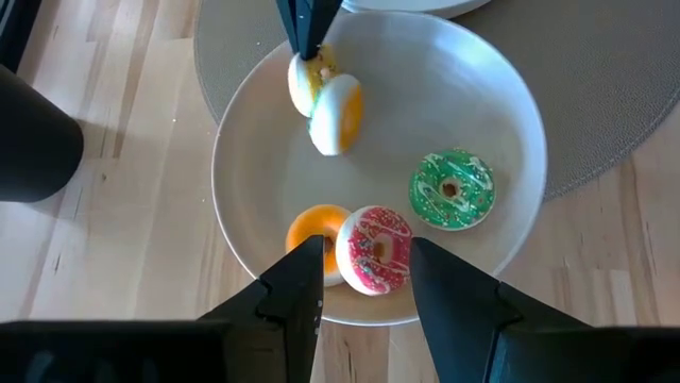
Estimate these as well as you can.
<question>Is the orange donut at <320, 221>'s pixel column index in the image higher than the teal-green iced donut at <452, 187>'s?</question>
<answer>no</answer>
<question>If this photo were rotated 90 degrees clockwise, would the teal-green iced donut at <452, 187> be above or below the orange donut at <320, 221>?</question>
<answer>below</answer>
